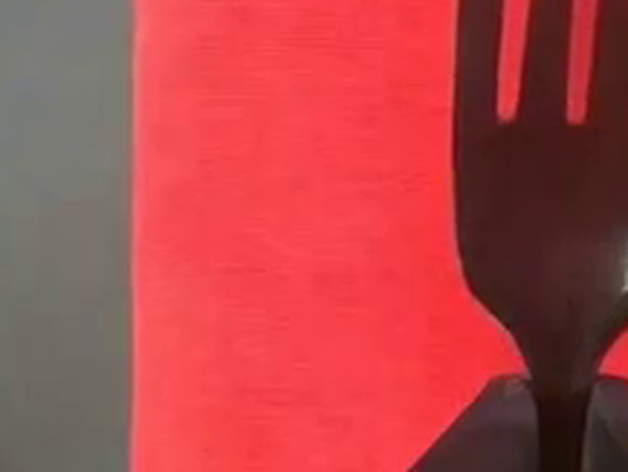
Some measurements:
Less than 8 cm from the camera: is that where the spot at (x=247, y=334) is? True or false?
False
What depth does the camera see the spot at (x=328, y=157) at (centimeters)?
12.0 cm
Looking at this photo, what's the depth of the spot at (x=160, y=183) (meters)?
0.128 m
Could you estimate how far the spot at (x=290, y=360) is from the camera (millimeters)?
126 mm
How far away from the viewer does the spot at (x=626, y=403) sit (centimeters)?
9.1 cm
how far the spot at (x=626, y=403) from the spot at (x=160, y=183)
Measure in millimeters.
67 mm
